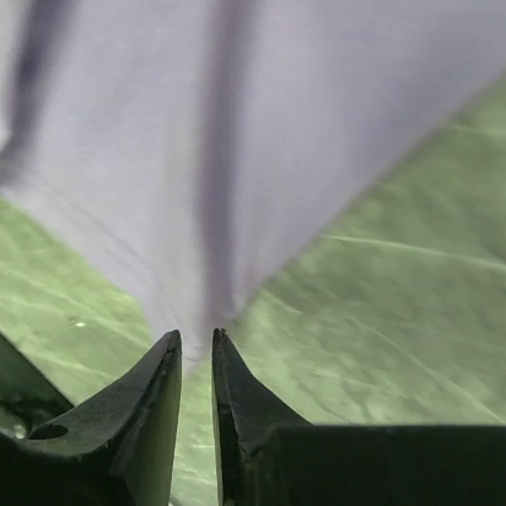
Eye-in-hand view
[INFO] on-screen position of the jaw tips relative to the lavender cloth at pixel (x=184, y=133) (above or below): below
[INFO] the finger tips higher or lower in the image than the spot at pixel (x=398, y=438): higher
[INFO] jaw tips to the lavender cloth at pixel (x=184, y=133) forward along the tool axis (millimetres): 45
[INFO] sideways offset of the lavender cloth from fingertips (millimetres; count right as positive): -3
